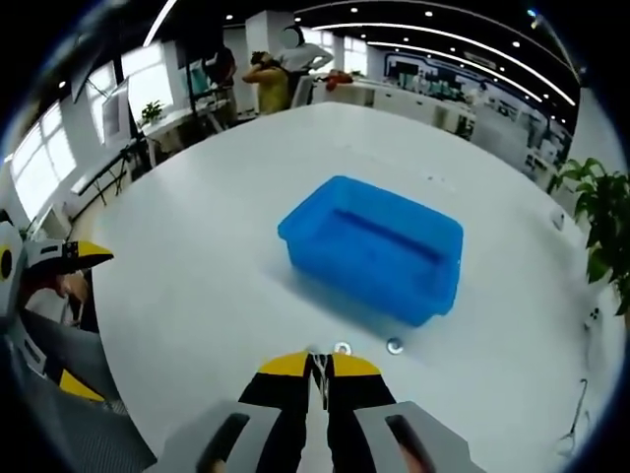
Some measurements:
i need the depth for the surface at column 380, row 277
around 6.1 in
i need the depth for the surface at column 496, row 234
around 10.1 in
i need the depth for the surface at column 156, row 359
around 5.8 in
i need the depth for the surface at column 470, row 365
around 5.6 in
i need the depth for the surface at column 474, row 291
around 7.6 in
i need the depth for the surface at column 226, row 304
around 7.6 in
